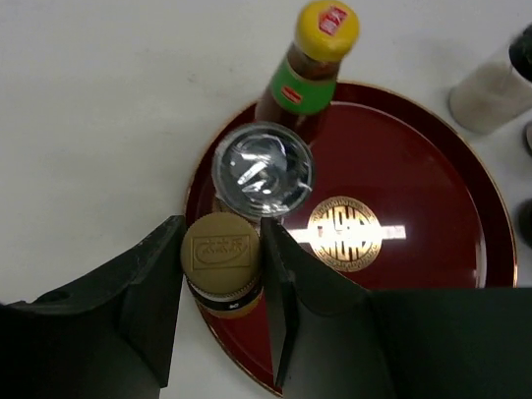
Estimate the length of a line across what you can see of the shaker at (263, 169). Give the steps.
Real size ~ 6.2 cm
Edge pixels: (213, 181), (311, 159)
Size in the image = sqrt((311 - 213)**2 + (181 - 159)**2) = 100 px
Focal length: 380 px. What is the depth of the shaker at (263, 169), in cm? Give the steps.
Distance = focal length * real size / size in the image = 380 * 6.2 / 100 = 23.6 cm
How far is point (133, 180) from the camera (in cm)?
36.3
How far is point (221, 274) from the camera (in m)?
0.125
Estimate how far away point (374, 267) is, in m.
0.350
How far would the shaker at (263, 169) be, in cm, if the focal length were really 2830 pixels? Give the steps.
Distance = focal length * real size / size in the image = 2830 * 6.2 / 100 = 175.5 cm
